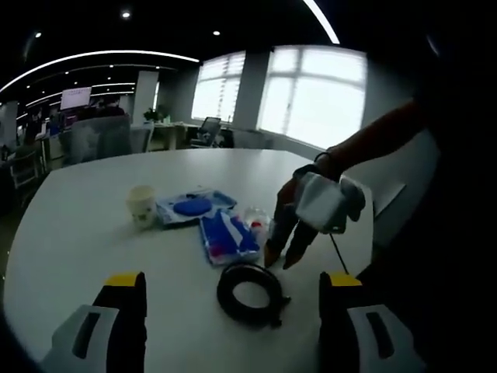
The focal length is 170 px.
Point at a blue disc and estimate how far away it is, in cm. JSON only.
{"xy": [197, 206], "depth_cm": 42.9}
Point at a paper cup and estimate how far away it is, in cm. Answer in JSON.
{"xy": [140, 202], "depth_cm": 29.4}
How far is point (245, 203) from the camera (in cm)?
51.6
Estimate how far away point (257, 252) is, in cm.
30.7
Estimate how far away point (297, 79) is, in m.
2.067
